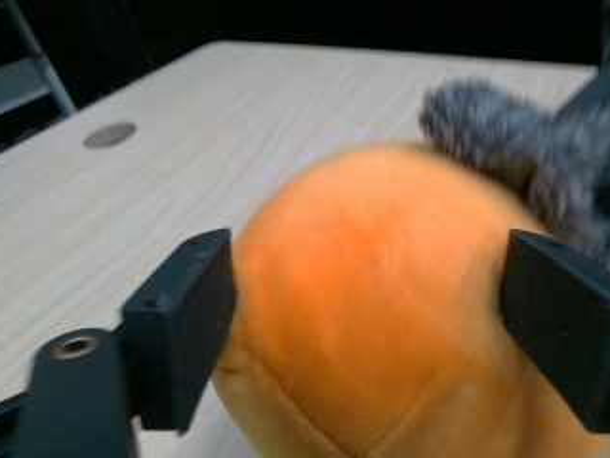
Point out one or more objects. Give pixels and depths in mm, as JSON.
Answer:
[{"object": "toy", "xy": [366, 287], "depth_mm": 89}]

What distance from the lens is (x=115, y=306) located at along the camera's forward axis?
239 mm

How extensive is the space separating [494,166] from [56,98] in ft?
7.053

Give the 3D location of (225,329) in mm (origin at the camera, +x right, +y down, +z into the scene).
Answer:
(-16, 21, 88)

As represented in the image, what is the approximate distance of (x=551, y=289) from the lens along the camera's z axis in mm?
74

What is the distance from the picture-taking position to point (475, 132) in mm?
120

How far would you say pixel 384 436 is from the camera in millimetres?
83

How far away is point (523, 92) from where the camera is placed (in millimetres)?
353

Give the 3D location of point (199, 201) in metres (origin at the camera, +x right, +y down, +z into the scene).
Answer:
(-0.075, -0.020, 0.304)

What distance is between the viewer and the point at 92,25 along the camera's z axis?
2088 mm

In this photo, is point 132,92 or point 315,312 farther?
point 132,92

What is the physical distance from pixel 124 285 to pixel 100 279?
0.019 m

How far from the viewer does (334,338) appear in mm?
87

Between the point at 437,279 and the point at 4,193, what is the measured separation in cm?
38.5

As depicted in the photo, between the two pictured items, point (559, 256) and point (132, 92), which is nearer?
point (559, 256)

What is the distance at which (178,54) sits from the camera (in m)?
1.274

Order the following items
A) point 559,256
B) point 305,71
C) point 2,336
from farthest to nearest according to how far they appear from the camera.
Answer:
point 305,71, point 2,336, point 559,256

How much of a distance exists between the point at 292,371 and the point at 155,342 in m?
0.034
